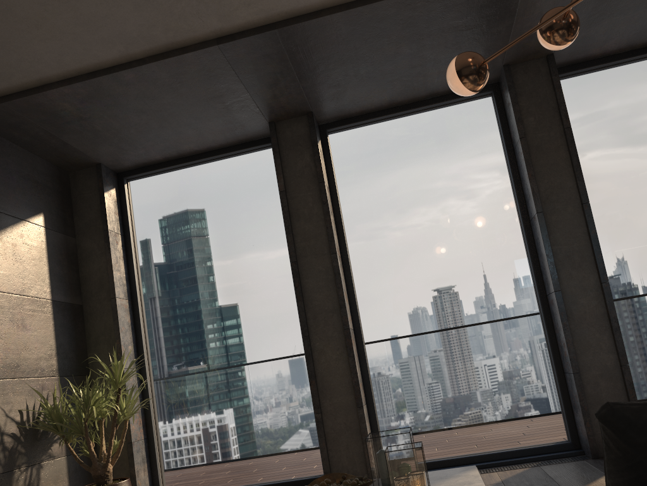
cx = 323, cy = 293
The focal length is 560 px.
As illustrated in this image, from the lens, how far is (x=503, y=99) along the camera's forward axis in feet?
14.9

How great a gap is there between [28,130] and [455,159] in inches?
131

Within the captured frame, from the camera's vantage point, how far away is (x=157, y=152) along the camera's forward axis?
4.85 meters

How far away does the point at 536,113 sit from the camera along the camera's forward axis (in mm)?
4282

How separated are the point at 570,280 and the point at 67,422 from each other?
3.78 metres

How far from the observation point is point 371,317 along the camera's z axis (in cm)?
460

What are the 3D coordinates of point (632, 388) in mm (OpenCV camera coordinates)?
(2171, 659, 3917)

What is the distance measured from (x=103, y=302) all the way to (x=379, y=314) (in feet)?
7.66

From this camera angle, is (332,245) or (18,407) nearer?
(18,407)

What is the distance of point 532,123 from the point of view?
428 cm

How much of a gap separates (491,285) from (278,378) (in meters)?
1.90

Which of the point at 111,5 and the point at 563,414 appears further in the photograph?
the point at 563,414

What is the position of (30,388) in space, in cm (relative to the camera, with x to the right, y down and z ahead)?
(-208, 67, 397)

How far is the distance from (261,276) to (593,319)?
2.63m

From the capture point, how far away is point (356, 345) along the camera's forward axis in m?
4.56

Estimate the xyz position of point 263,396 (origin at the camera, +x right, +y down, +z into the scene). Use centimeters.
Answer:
(-51, 86, 468)

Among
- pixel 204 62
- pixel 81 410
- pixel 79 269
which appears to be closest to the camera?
pixel 204 62

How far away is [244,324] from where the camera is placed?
15.7 ft

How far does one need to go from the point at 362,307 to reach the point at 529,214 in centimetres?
151

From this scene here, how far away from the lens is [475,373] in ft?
14.4

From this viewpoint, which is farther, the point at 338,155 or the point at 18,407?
the point at 338,155

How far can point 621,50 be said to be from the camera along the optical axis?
4430 millimetres

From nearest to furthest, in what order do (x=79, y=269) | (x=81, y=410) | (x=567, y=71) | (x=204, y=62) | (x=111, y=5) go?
(x=111, y=5)
(x=204, y=62)
(x=81, y=410)
(x=567, y=71)
(x=79, y=269)
